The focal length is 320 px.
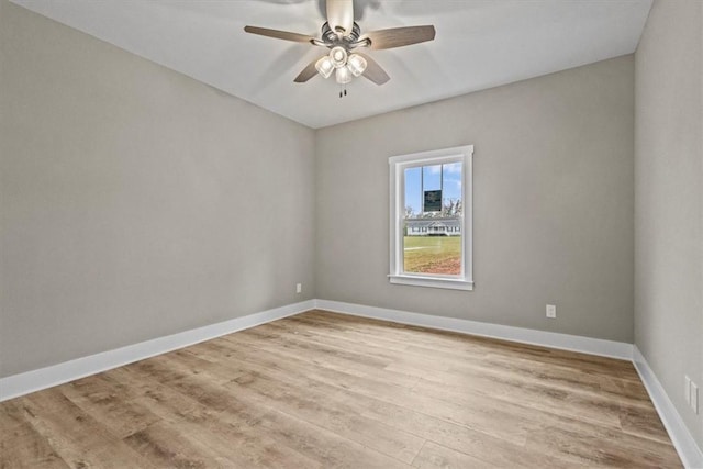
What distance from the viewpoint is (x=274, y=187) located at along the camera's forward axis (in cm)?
437

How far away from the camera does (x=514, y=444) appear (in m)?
1.75

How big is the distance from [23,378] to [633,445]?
13.0ft

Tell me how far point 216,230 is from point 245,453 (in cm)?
250

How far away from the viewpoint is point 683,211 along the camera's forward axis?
1.67 metres

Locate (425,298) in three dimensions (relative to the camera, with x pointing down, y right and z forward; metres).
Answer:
(0.81, 0.94, 4.04)

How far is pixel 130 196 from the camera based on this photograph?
292cm

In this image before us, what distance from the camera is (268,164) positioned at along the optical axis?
4.29 metres

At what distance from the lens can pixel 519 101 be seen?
135 inches

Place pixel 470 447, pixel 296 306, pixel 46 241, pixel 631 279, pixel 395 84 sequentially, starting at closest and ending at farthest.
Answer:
1. pixel 470 447
2. pixel 46 241
3. pixel 631 279
4. pixel 395 84
5. pixel 296 306

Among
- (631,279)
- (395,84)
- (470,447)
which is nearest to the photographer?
(470,447)

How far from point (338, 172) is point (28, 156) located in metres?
3.30

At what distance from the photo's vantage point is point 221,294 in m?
3.70

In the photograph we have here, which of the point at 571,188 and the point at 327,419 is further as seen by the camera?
the point at 571,188

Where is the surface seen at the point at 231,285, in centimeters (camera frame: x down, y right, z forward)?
(60, -143, 380)

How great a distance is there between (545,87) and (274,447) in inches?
154

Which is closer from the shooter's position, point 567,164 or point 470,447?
point 470,447

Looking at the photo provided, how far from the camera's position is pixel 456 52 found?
288cm

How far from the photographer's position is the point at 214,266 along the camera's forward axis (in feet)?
11.9

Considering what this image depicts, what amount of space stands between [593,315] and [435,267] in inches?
65.4

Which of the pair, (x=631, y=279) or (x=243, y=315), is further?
(x=243, y=315)

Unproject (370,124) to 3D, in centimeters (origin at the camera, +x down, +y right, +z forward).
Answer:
(-155, 27, 449)

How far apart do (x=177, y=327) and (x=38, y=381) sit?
1056 millimetres
